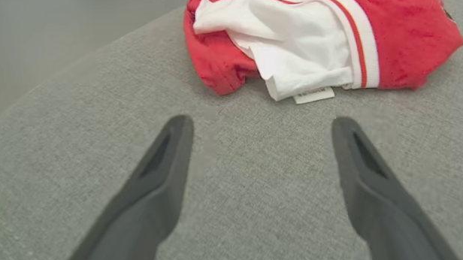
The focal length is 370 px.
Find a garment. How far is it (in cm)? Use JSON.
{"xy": [321, 17], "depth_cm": 23.0}
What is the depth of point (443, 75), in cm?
25.5
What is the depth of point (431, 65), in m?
0.229
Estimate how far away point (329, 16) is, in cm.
23.0
